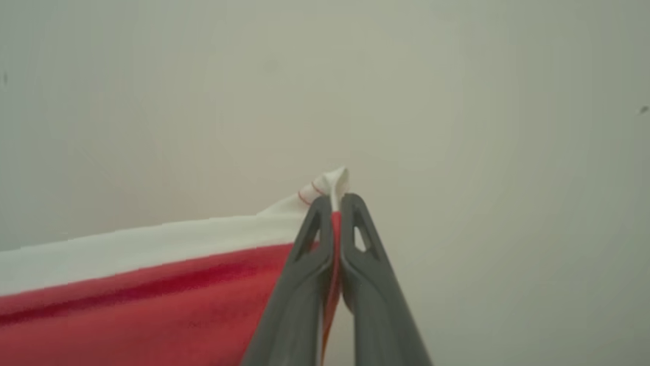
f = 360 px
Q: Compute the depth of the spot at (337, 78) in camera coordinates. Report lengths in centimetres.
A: 36.4 centimetres
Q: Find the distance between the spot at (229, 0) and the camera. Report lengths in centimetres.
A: 37.5 centimetres
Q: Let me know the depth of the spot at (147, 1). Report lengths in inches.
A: 15.4 inches
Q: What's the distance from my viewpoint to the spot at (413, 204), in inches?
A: 14.7 inches
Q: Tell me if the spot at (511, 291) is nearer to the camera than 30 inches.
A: Yes
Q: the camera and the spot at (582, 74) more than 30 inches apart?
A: No
